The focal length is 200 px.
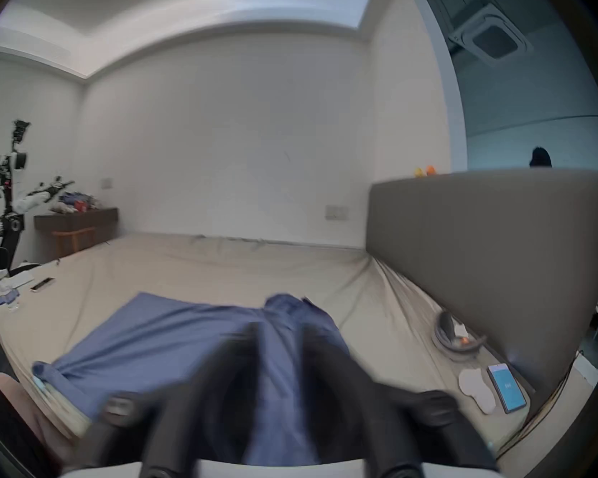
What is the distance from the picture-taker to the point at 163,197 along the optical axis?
1.417 meters

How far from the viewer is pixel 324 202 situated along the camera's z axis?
58.36 inches

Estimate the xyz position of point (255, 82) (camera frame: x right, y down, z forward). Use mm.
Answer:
(-314, -1227, 1261)

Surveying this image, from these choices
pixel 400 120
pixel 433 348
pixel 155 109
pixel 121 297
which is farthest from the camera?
pixel 155 109

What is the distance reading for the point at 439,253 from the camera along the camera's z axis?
2.191 ft

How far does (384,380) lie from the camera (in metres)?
0.347

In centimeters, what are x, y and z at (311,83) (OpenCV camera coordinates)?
(12.0, -120.5, 128.1)

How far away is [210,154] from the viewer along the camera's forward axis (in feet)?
4.498

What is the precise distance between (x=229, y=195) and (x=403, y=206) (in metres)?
1.174

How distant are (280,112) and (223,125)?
440 mm

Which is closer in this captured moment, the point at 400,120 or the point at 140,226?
the point at 400,120

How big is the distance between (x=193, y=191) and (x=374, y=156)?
4.705ft

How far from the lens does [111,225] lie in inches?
54.15

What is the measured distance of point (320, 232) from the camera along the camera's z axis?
1525 mm

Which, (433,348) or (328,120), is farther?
(328,120)

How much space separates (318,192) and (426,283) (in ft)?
3.221

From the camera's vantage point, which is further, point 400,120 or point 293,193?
point 293,193

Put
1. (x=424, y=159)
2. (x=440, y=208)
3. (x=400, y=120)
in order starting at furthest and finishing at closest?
(x=400, y=120)
(x=424, y=159)
(x=440, y=208)

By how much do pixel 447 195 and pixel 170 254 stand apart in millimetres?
1362

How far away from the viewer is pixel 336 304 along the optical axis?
26.74 inches

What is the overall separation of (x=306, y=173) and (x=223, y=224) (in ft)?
2.407

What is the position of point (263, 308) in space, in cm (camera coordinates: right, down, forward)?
(-10.5, 21.2, 59.0)

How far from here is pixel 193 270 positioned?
0.831 m
